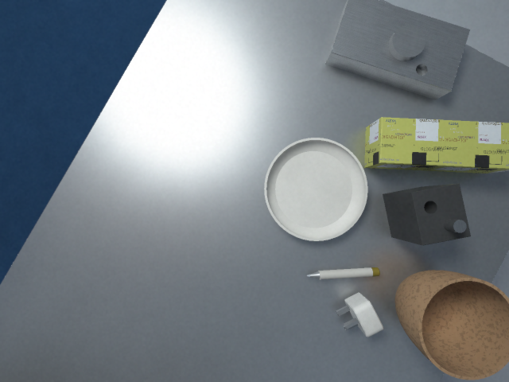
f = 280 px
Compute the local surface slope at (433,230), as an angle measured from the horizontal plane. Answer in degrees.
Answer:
0°
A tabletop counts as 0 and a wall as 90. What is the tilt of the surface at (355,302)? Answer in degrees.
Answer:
88°
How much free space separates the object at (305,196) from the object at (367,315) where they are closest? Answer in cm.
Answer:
8.4cm
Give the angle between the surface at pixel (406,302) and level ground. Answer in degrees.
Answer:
84°
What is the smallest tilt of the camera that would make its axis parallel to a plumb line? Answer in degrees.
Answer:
2°
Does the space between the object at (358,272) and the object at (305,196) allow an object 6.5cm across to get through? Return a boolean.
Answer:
False
